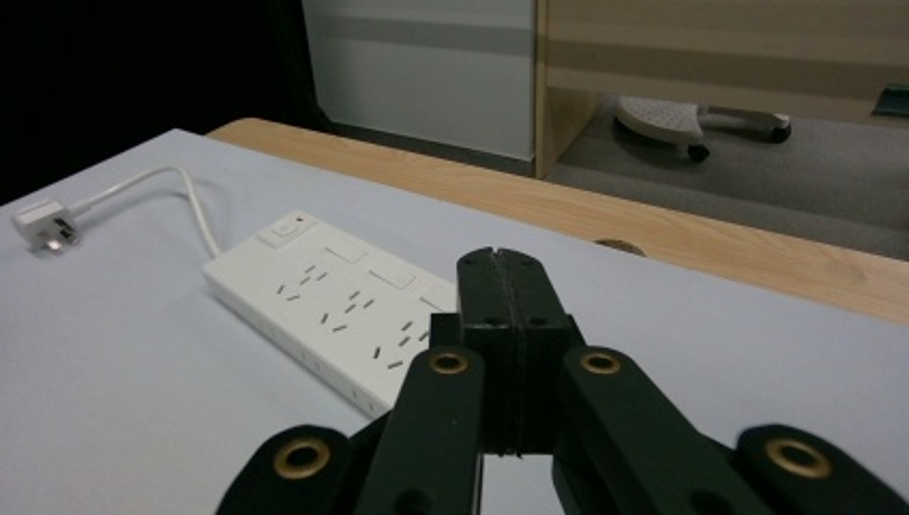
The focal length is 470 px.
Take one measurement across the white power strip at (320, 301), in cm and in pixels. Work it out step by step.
True span ≈ 8.9 cm
Edges: (288, 353), (359, 240)
Apparent span = sqrt((359 - 288)^2 + (353 - 240)^2) = 133 px
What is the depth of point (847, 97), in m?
1.050
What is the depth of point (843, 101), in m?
1.059
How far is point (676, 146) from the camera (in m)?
1.696
